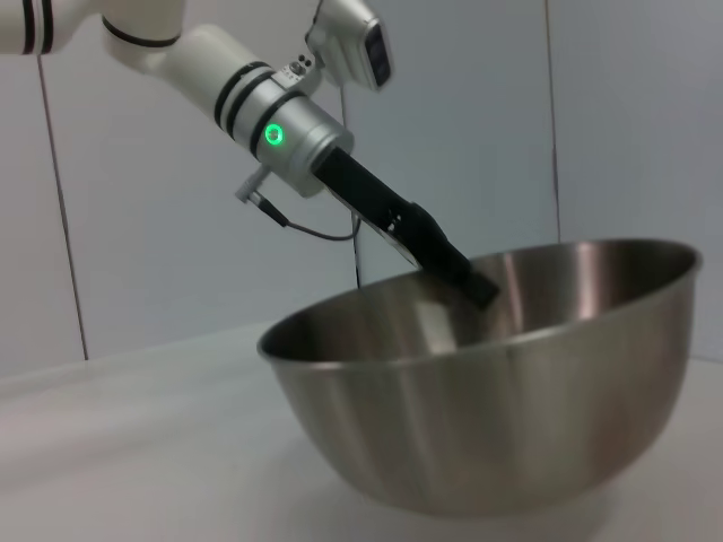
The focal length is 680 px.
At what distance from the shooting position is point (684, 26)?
0.582 m

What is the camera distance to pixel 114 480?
480 mm

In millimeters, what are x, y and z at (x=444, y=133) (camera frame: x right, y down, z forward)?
(94, -174, 856)

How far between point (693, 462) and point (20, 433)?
53.2 cm

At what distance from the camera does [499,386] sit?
0.829ft

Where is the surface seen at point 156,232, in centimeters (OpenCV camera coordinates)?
(-27.4, -5.2, 88.5)

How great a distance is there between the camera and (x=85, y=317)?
0.848 metres

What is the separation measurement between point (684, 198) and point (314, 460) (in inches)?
15.49

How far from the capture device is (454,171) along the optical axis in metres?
0.852

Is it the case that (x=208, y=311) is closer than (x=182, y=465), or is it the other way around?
(x=182, y=465)

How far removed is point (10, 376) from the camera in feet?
2.642

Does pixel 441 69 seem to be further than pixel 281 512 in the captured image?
Yes

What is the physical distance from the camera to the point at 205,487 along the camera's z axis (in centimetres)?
45.7

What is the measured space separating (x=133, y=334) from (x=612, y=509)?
0.665m

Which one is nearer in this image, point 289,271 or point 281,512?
point 281,512

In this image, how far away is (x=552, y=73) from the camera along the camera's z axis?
2.307 feet

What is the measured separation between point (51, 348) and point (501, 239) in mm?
554

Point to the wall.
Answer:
(137, 237)
